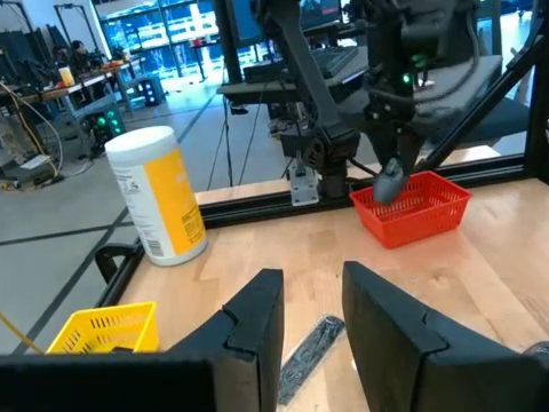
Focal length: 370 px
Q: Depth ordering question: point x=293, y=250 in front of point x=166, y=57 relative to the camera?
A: yes
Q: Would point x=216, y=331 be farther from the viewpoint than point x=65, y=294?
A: no
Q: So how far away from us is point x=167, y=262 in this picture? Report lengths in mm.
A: approx. 623 millimeters
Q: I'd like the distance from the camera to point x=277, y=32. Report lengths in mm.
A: approx. 621 millimeters
